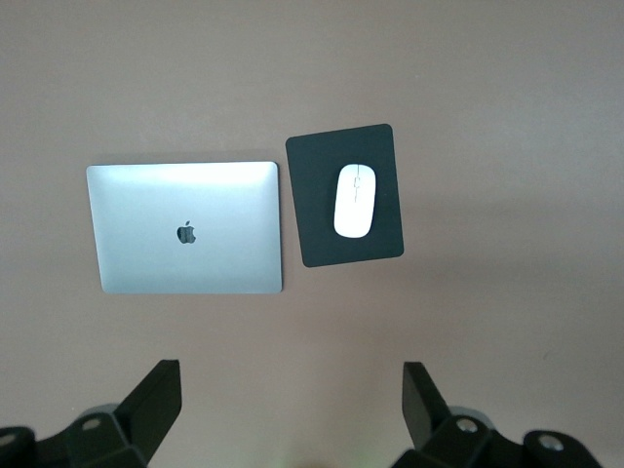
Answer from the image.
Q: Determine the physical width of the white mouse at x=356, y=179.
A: Looks like 5.7 cm.
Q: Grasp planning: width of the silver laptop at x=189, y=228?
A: Maybe 21.1 cm.
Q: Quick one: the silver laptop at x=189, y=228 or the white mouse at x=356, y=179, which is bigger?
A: The silver laptop, in real size.
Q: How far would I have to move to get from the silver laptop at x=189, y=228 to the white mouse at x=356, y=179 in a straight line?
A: roughly 27.5 cm
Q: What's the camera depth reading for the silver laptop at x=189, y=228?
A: 60.4 cm, roughly.
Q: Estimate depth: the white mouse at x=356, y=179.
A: Roughly 56.2 cm from the viewpoint.
